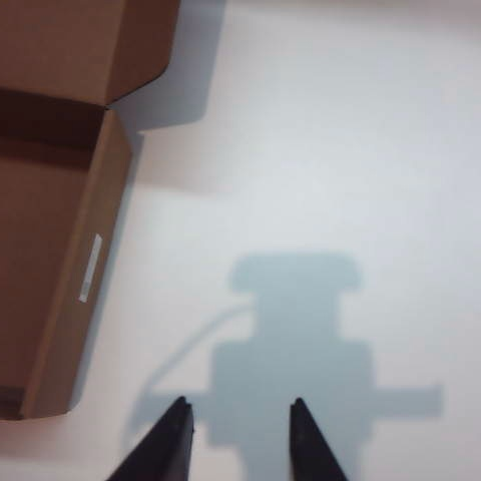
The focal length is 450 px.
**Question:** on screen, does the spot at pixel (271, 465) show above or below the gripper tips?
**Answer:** The spot at pixel (271, 465) appears below the gripper tips in the photo.

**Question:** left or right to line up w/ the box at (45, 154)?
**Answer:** Left, I think.

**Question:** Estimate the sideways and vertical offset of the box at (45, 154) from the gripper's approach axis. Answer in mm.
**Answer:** Move the gripper 175mm to the left and 43mm down.

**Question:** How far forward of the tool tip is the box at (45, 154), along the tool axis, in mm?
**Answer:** 256mm along the approach axis.

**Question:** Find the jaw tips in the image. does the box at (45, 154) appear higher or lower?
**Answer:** In the image, the box at (45, 154) appears higher than the jaw tips.

